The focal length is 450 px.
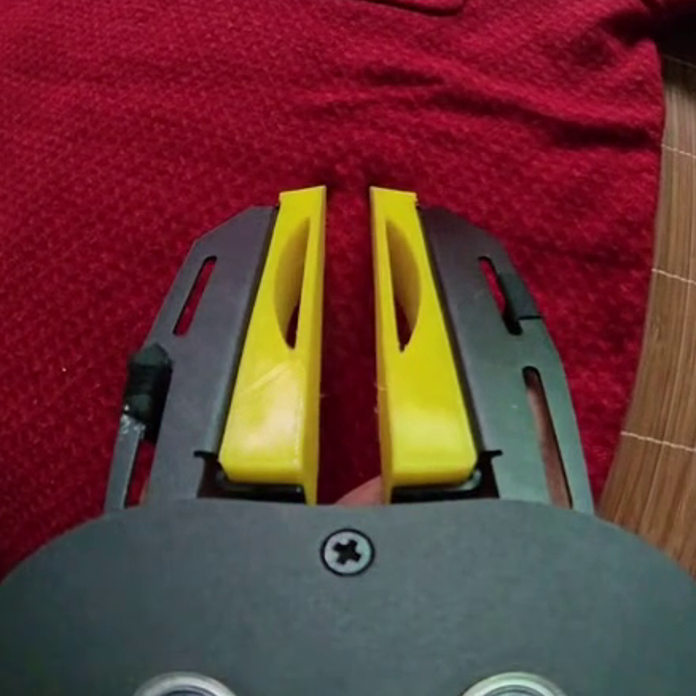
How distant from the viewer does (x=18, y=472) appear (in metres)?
0.161

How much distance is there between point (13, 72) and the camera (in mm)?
187

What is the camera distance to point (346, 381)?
0.521 feet

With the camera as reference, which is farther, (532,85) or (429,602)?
(532,85)

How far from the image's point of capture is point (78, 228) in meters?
0.172

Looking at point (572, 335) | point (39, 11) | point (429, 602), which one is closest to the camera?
point (429, 602)

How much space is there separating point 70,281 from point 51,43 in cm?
15.9

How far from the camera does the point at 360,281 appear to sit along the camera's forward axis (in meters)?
0.162

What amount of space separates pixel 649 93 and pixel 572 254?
0.098m

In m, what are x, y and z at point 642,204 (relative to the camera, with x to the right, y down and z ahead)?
(0.124, -0.052, 0.155)

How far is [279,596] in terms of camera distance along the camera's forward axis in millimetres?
51

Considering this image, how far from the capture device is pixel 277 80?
0.176 meters

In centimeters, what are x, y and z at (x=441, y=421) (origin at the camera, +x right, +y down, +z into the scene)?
(1.5, 1.2, 7.3)

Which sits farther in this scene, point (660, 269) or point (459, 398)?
point (660, 269)

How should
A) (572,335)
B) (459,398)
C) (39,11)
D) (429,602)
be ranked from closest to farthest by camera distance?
(429,602) → (459,398) → (572,335) → (39,11)

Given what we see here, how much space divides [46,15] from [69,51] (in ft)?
0.182

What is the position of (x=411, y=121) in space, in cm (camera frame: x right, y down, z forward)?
(2.7, -9.4, 17.0)

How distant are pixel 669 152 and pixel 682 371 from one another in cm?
10.5

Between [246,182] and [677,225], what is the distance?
192 millimetres

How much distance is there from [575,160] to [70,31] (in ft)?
0.947

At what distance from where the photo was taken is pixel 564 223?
160 millimetres

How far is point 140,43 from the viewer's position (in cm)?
18.3

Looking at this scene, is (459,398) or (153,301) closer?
(459,398)
